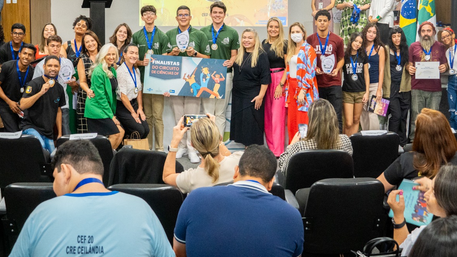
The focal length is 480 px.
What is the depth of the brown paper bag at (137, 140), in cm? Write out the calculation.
Edges: (123, 140), (149, 149)
Physical size ≈ 29.2 cm
Apparent size = √((149 - 123)² + (149 - 140)²) = 28 px
Distance = focal length × physical size / apparent size = 480 × 29.2 / 28 = 500.6 cm
